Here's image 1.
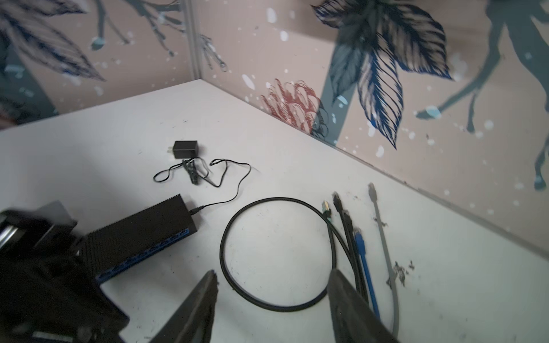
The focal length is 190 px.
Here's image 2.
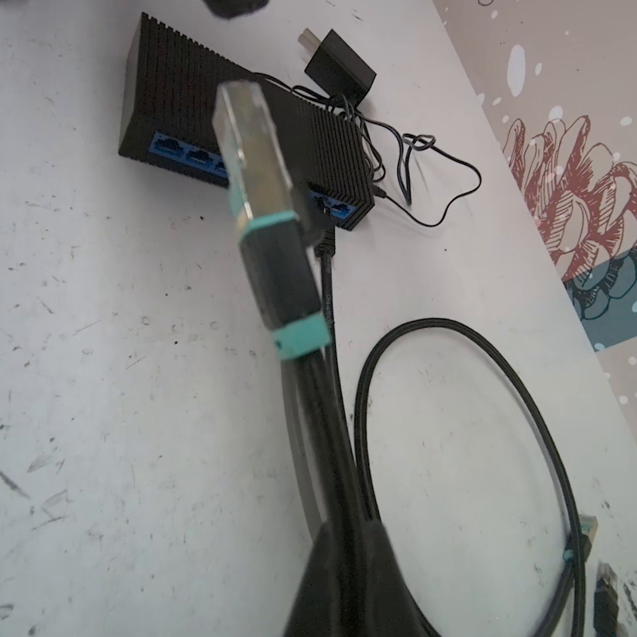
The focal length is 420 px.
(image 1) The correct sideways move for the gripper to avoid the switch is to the right.
